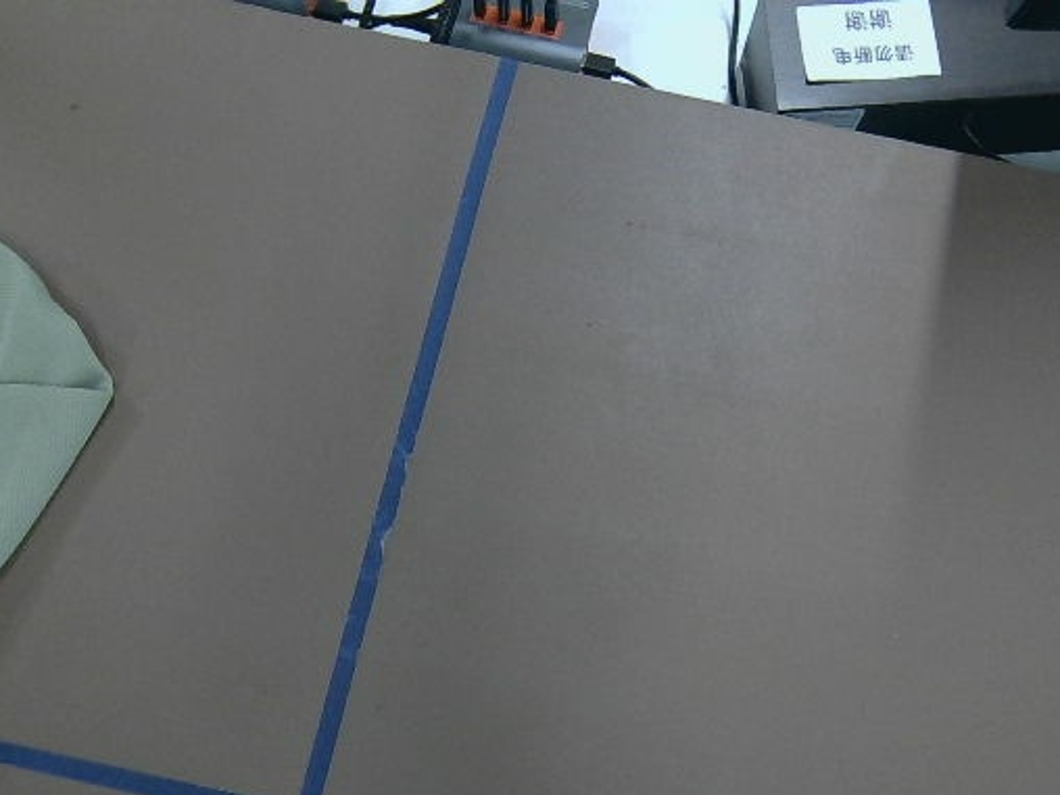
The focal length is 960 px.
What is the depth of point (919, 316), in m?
0.496
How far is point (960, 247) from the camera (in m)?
0.503
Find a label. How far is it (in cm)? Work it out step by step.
Location: (883, 40)
Edge pixels: (801, 44), (936, 37)
Apparent size = sqrt((936 - 801)^2 + (44 - 37)^2) = 135 px
Real size ≈ 8.0 cm
Depth = focal length * real size / apparent size = 960 * 8.0 / 135 = 56.9 cm
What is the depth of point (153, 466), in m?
0.473
